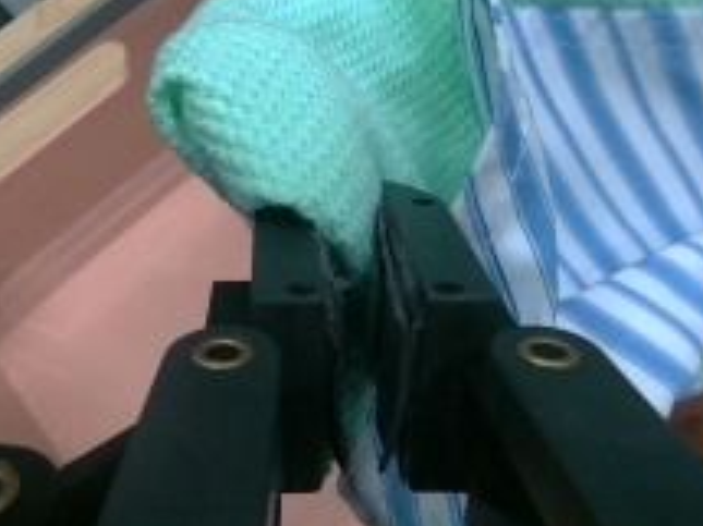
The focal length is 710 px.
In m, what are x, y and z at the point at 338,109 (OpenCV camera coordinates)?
(-0.002, -0.023, 0.104)

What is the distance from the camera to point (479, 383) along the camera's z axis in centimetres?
8.1

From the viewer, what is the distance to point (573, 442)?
0.064 meters

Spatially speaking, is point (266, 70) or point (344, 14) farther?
point (344, 14)

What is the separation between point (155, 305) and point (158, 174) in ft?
0.220

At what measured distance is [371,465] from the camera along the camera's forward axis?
0.101 metres

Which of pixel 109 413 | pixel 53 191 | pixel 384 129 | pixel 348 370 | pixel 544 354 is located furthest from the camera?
pixel 53 191

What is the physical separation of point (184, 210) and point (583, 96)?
0.233 m

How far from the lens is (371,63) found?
12.8 centimetres

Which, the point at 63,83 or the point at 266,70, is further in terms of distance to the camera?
the point at 63,83

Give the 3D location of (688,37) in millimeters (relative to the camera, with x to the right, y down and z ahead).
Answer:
(62, -42, 135)

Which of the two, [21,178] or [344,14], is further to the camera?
[21,178]

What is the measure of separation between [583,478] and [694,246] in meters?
0.073

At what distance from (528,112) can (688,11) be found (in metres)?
0.041

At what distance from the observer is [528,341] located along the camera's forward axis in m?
0.080

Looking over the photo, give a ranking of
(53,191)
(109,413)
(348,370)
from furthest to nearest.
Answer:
(53,191) → (109,413) → (348,370)

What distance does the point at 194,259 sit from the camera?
312 mm

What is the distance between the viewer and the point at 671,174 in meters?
0.122

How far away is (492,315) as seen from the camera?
83 millimetres

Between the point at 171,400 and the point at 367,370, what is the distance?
42 mm

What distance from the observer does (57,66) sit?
268 millimetres

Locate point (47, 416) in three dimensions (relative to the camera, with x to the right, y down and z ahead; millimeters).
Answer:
(-127, 64, 287)

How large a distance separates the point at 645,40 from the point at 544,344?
0.081 m
